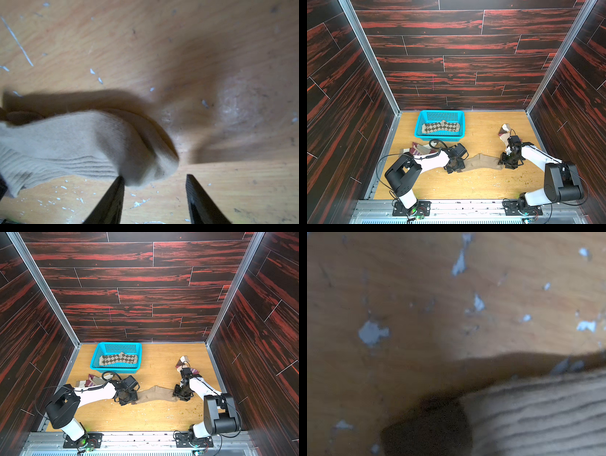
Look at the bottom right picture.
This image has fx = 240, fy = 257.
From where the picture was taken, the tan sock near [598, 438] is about 4.6 in away.
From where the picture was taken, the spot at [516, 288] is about 3.5 in away.
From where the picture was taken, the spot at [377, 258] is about 2.7 in away.
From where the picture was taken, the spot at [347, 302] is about 2.7 in away.
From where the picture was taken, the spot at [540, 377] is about 4.0 in away.
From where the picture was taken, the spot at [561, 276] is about 3.7 in away.
